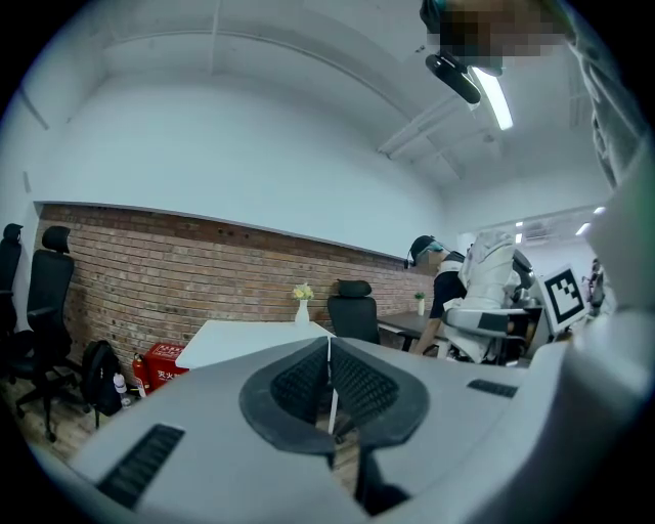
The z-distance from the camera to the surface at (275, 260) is 1164 mm.
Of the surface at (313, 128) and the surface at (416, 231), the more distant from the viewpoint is the surface at (416, 231).
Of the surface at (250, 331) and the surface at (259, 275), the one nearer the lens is the surface at (250, 331).
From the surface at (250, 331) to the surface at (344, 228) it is 1072 mm.
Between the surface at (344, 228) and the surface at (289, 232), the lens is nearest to the surface at (289, 232).
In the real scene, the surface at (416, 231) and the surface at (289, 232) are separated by 1706 mm, point to point.
